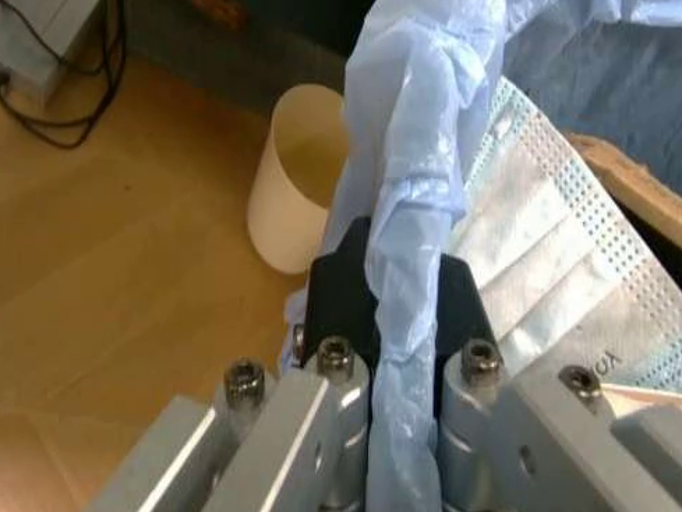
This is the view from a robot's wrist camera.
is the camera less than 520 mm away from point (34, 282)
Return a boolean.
false
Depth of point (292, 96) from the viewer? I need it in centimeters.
Maybe 82.7 cm.
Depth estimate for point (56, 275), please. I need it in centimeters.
I'd estimate 77.7 cm.
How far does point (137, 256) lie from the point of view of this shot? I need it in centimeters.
The camera is 85.0 cm from point (137, 256).
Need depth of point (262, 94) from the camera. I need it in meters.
It's 1.055 m away.
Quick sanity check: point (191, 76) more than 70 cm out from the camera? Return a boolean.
true
